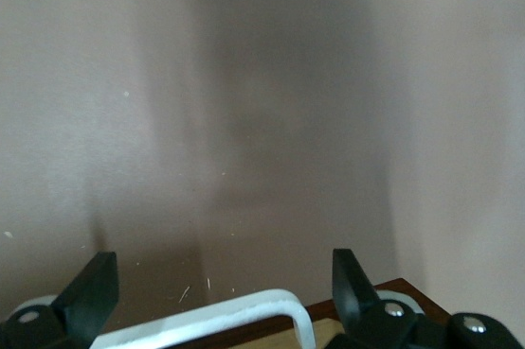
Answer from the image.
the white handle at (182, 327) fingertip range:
0.040m
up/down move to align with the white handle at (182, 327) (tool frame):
0.034m down
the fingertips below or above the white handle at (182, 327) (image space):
above
